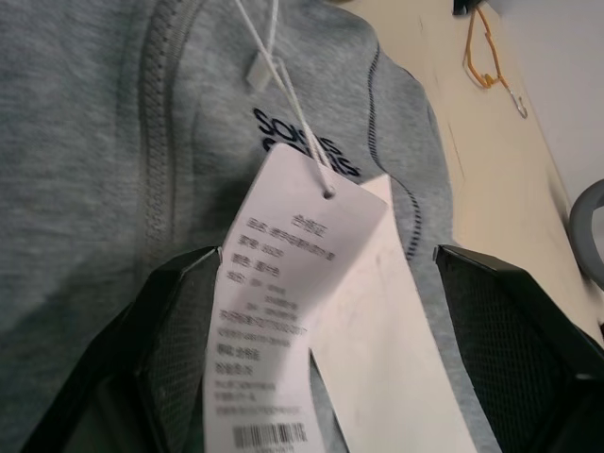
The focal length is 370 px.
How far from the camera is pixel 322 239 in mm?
121

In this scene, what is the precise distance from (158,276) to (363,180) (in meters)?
0.116

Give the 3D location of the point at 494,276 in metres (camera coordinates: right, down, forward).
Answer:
(0.039, 0.010, 0.073)

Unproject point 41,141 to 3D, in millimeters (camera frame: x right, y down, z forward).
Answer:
(-62, -21, 89)

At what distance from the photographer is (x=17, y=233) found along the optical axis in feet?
0.266

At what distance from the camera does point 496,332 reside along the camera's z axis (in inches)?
2.83

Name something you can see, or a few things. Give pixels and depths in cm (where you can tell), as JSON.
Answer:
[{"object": "paper tags", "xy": [285, 355], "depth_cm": 10.7}, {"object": "zipper", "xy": [156, 151], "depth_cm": 10.7}, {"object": "white string", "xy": [270, 58]}]

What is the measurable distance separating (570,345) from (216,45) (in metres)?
0.124

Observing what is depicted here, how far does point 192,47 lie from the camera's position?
115 millimetres

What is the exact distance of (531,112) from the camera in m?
0.602

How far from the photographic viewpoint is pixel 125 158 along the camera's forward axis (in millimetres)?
102

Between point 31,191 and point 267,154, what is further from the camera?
point 267,154

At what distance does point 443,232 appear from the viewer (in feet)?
0.670

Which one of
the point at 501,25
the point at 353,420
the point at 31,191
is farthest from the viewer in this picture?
the point at 501,25

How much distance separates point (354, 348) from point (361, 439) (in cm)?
2.9

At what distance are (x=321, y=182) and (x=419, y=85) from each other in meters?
0.177

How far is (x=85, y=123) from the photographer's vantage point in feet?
0.322
